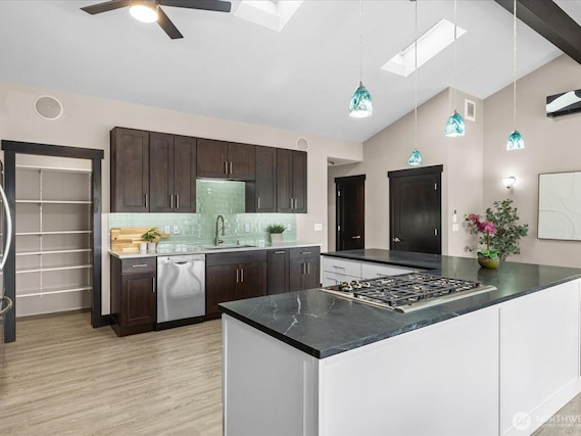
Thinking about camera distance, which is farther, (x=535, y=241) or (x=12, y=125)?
(x=535, y=241)

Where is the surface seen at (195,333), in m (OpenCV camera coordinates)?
(-1.07, 1.30, 4.18)

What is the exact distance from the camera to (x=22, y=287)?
15.0ft

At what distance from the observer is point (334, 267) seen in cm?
393

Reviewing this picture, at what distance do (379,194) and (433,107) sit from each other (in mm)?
1708

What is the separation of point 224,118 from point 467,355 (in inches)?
173

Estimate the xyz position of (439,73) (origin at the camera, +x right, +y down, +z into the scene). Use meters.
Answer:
(2.13, -2.07, 5.39)

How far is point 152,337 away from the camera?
13.2 feet

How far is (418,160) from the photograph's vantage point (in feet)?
13.9

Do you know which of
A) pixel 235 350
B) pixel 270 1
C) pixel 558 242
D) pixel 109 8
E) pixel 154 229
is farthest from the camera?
pixel 558 242

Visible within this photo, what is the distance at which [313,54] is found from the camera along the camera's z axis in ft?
14.3

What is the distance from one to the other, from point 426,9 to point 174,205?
3669mm

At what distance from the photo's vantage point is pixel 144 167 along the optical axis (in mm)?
4369

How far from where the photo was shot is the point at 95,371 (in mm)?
3167

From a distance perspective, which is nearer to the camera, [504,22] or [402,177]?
[504,22]

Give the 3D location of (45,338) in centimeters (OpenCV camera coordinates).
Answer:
(-265, 130, 396)

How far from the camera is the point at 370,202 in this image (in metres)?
7.05

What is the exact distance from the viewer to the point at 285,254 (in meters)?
5.32

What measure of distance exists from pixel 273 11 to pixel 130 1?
1662 millimetres

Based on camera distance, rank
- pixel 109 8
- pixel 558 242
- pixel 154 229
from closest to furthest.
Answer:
pixel 109 8 < pixel 154 229 < pixel 558 242

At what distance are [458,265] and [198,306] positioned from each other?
9.62ft

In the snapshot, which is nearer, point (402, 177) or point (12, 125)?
point (12, 125)

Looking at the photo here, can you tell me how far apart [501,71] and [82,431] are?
673 centimetres
